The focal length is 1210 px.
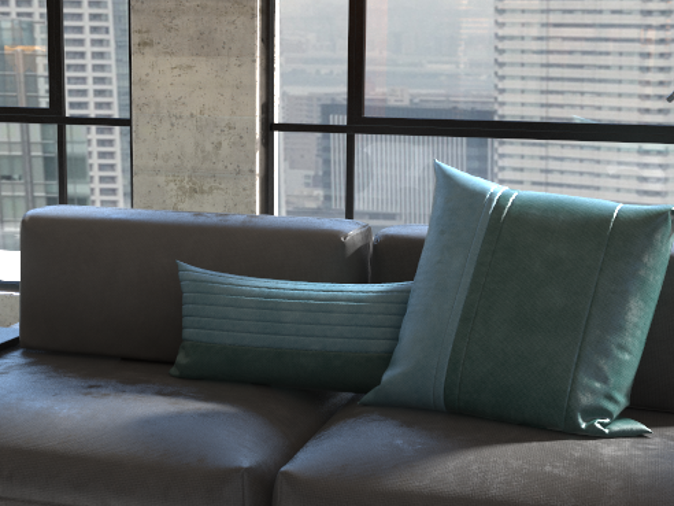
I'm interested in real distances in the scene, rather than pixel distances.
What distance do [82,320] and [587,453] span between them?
1214 millimetres

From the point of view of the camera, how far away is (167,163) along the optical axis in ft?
14.0

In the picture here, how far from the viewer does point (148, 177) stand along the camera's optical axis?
4300 mm

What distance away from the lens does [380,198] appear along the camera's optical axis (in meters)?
4.15

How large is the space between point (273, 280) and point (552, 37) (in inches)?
71.2

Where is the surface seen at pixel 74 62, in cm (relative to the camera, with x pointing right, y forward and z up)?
(-94, 439, 68)

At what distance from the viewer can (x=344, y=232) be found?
257 cm

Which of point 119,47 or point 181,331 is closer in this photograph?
point 181,331

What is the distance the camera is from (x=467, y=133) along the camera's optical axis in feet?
13.2

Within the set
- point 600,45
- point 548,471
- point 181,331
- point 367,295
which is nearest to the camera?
point 548,471

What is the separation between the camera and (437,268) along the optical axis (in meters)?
2.29

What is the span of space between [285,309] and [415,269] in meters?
0.29

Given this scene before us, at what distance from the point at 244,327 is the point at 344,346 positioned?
209mm

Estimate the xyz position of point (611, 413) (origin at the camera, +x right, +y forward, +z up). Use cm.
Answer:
(48, 212, -28)

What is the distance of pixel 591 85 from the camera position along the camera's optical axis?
3.90 m

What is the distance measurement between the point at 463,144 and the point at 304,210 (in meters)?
0.60

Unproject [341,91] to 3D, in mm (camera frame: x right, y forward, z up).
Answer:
(17, 4136, 549)

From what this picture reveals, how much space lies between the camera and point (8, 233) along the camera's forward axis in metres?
4.57

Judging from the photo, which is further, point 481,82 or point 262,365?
point 481,82

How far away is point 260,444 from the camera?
2174 millimetres

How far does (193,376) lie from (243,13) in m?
1.95

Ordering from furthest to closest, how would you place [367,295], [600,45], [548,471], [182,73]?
[182,73]
[600,45]
[367,295]
[548,471]

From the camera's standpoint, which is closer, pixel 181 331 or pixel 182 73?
pixel 181 331
